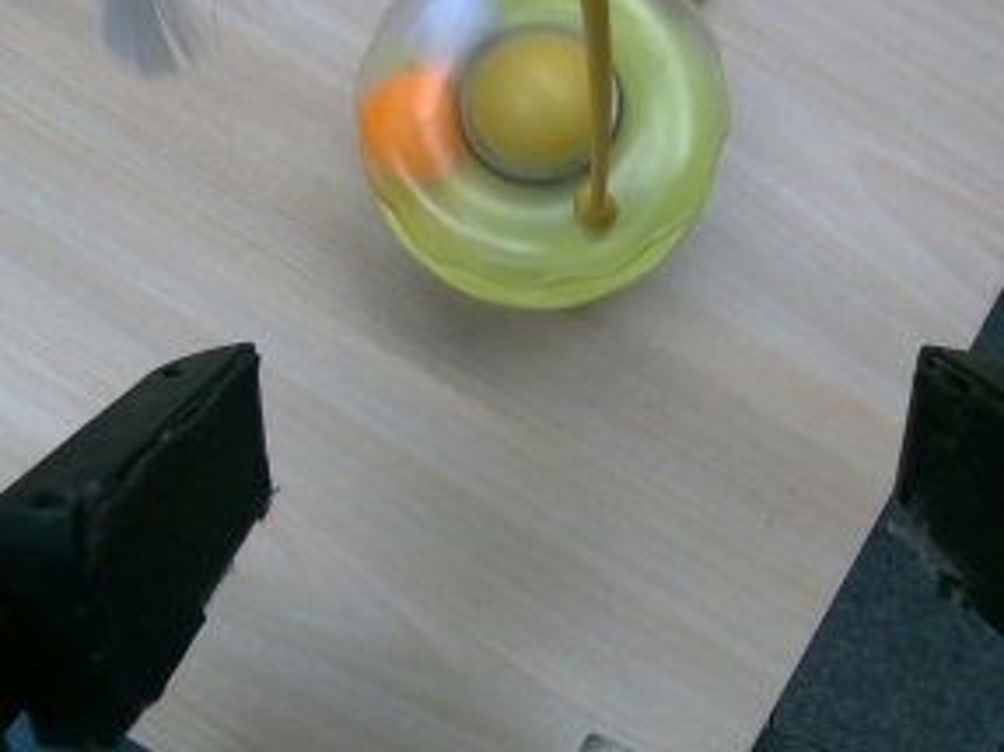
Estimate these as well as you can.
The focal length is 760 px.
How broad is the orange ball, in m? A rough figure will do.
0.02 m

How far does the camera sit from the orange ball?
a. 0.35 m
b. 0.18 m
b

